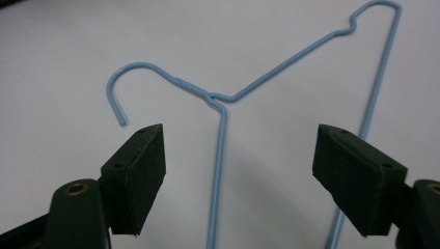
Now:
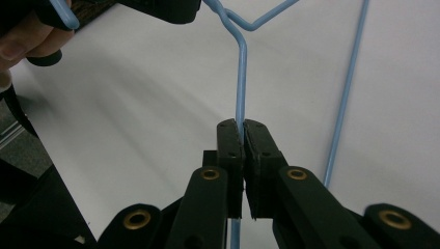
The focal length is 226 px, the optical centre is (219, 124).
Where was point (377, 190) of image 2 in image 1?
hidden
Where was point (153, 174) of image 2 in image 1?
hidden
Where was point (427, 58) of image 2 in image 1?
[406, 88]
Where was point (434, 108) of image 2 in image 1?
[413, 138]
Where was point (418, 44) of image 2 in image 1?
[399, 73]
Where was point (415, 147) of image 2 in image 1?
hidden
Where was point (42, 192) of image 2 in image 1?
out of view
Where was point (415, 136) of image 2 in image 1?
hidden
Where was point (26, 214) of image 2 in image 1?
out of view
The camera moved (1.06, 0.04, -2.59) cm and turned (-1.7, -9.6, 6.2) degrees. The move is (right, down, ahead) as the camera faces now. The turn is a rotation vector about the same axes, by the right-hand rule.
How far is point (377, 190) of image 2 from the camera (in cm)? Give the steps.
In image 1: hidden, so can't triangulate
Estimated depth ≈ 14.6 cm
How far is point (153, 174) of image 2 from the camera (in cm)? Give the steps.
In image 1: hidden, so can't triangulate
Estimated depth ≈ 18.3 cm
